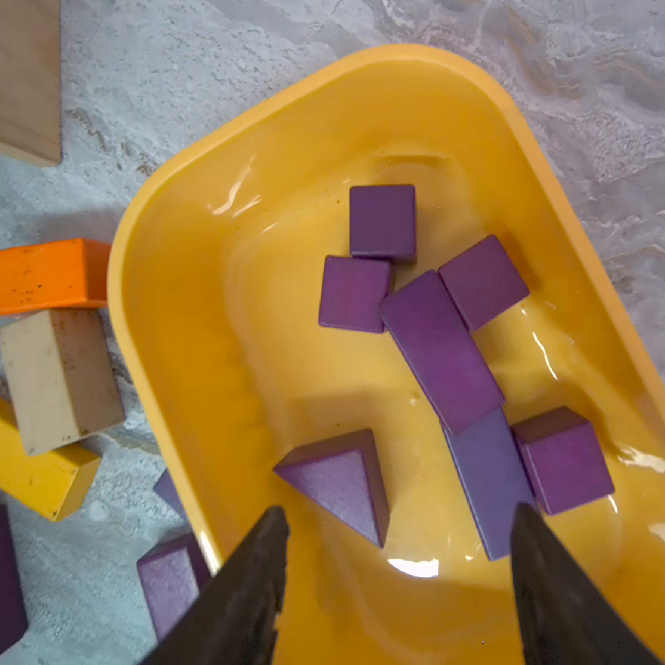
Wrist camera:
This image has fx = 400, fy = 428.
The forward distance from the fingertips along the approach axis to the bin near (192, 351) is 83 mm.
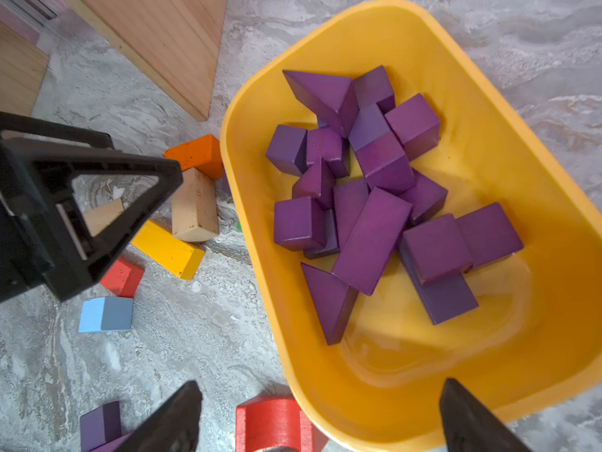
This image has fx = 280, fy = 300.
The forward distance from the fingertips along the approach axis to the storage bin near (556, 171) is 65 mm.
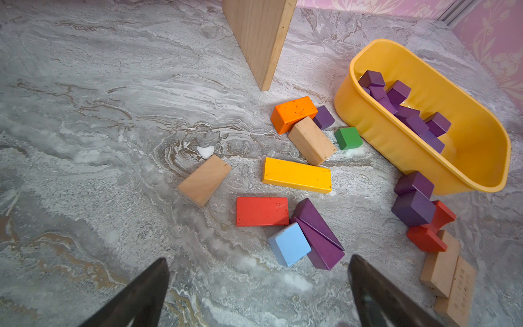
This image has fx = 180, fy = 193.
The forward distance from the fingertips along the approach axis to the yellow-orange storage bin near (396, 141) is 177 mm.
